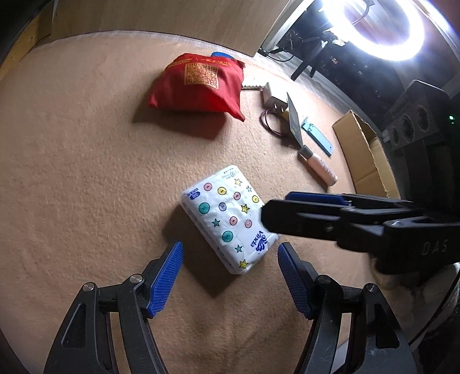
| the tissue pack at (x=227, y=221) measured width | 0.07 m |
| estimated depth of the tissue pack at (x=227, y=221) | 0.12 m |
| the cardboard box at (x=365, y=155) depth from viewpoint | 0.26 m |
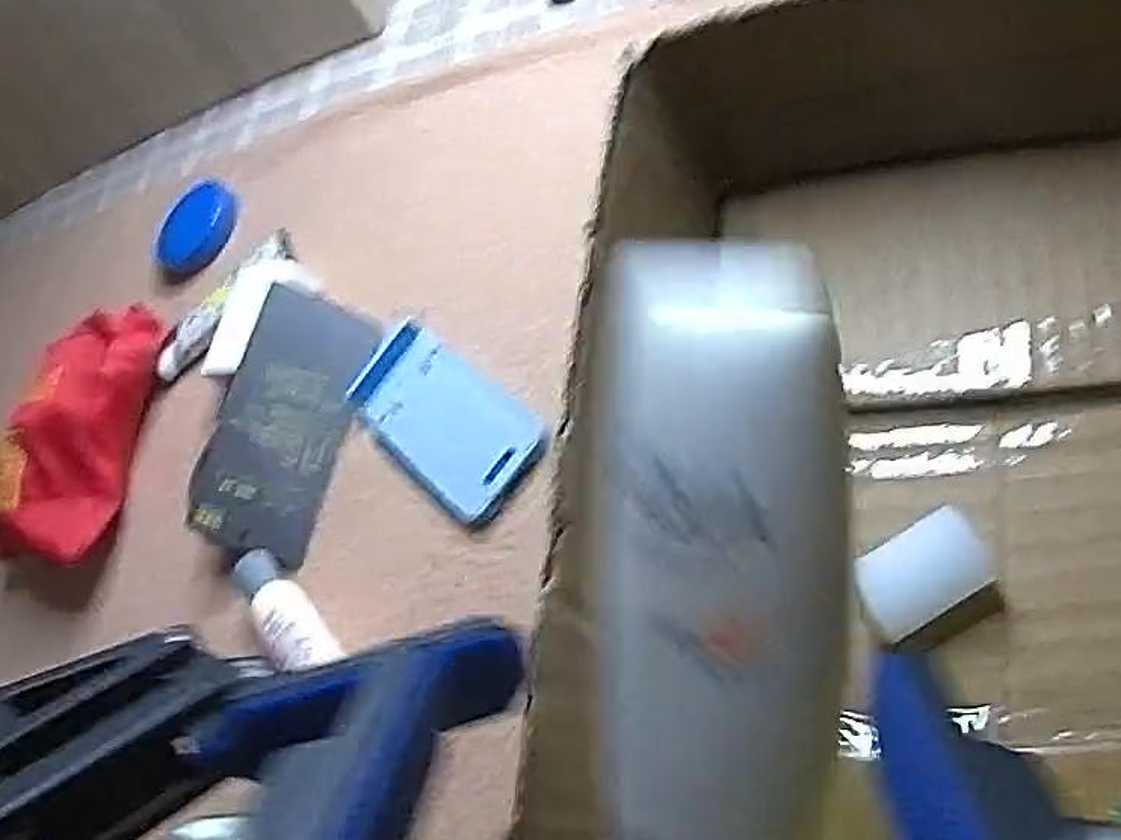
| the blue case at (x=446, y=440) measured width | 0.04 m |
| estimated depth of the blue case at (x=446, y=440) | 0.29 m |
